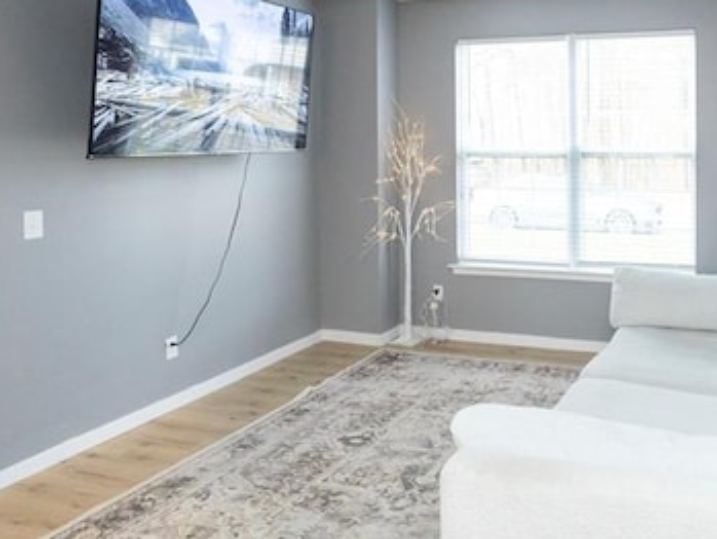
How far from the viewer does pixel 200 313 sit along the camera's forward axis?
569 centimetres

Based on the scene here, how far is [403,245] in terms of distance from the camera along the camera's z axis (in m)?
7.42

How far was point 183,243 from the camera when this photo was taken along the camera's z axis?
18.0 ft

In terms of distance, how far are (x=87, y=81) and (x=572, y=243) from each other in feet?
12.2

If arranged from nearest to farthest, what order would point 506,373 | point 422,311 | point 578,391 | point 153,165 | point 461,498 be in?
point 461,498 < point 578,391 < point 153,165 < point 506,373 < point 422,311

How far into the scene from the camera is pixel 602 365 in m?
4.59

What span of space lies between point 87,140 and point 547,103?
3.56 metres

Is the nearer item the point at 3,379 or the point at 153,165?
the point at 3,379

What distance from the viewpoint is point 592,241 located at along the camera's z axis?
6975 millimetres

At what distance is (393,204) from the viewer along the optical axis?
23.9ft

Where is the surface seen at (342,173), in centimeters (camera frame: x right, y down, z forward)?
(-12, -68, 718)

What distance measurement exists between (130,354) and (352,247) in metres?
2.48

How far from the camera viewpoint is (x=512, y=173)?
7.15 m

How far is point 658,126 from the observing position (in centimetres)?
673

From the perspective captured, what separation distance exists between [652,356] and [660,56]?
2680 millimetres

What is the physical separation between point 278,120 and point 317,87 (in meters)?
1.34

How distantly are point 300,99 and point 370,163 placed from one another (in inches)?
43.3

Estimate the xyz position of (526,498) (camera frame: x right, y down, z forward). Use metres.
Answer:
(0.41, 0.55, 2.39)

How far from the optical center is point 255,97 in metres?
5.54

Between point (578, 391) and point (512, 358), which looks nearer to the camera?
point (578, 391)

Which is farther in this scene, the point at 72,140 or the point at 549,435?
the point at 72,140

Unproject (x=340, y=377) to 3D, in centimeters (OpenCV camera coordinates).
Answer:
(-12, 67, 612)

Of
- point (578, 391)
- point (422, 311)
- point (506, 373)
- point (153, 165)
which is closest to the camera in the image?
point (578, 391)
